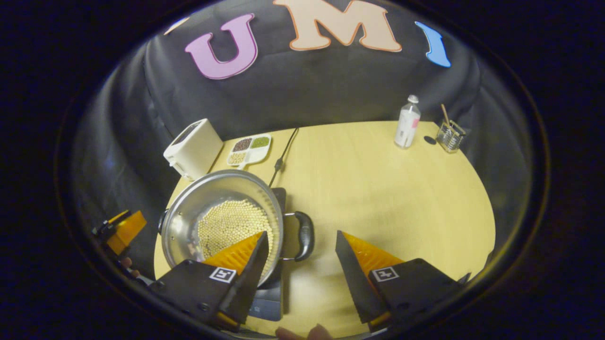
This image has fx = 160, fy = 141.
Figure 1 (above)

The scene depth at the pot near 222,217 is 27.1 cm.
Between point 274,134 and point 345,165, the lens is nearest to point 345,165.
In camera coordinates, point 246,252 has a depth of 9.8 cm.
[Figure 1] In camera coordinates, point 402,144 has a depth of 37.2 cm.
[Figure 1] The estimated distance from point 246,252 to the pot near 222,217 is 21.6 cm.
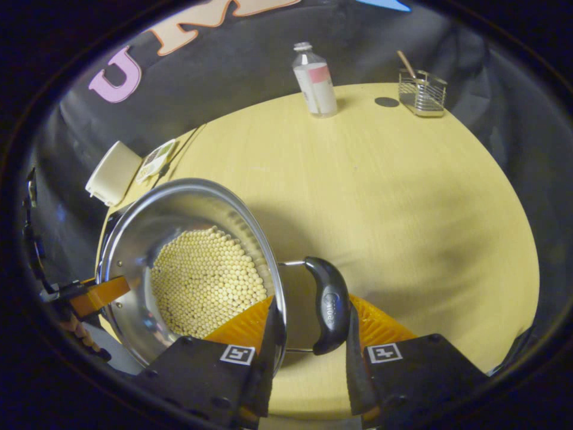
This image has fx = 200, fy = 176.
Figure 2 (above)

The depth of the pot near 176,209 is 20.1 cm.
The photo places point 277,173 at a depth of 26.0 cm.
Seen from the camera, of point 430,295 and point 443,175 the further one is point 443,175.
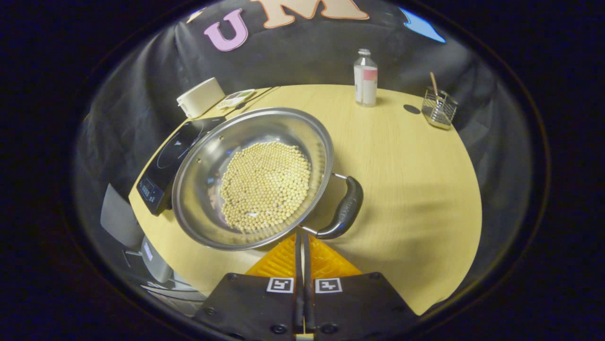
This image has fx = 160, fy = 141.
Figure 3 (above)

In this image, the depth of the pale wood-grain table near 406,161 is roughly 24.5 cm.
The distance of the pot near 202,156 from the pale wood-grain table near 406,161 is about 39.4 cm.
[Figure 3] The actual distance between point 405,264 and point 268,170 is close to 28.6 cm.
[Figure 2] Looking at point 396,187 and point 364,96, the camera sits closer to point 396,187.
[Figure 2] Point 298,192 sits 23.5 cm from the camera.
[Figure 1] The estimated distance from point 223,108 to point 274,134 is 25.3 cm.
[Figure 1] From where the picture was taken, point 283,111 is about 51.3 cm away.
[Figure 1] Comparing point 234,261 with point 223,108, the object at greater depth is point 223,108.
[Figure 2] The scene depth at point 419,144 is 22.3 cm.
